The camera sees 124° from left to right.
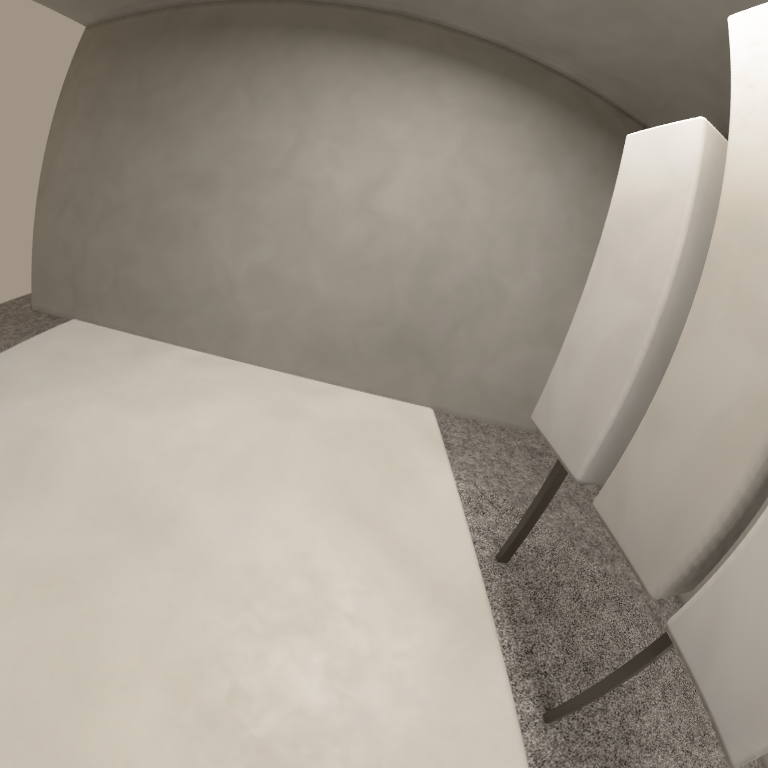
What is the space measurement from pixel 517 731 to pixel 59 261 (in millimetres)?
4029

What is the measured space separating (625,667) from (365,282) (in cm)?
251.2

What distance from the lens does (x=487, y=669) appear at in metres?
0.32

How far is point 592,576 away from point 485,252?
2.20m

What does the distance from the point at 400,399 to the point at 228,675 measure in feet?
8.48

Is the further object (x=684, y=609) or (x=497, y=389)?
(x=497, y=389)

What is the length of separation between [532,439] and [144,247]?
3618 millimetres

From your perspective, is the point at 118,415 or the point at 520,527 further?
the point at 520,527

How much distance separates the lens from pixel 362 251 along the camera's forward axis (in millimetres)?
2344

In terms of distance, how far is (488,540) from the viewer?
63.58 inches

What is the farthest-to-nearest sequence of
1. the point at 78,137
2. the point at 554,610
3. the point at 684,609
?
the point at 78,137
the point at 554,610
the point at 684,609

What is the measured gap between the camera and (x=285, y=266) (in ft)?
7.77

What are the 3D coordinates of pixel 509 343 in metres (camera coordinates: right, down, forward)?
(0.981, -0.317, 2.638)

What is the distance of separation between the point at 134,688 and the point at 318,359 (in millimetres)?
2531

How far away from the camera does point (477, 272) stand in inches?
95.09

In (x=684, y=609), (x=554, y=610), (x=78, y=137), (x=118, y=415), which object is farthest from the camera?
(x=78, y=137)

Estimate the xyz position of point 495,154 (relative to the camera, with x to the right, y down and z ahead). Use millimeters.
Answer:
(790, -1626, 2058)

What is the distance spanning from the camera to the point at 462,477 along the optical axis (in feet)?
6.84

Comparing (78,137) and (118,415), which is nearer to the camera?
(118,415)

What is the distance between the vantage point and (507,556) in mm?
1461

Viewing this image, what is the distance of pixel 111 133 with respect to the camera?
1782 millimetres

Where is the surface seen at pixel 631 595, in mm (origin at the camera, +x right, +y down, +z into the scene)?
(1348, 1152, 1350)

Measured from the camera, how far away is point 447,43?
5.524 ft
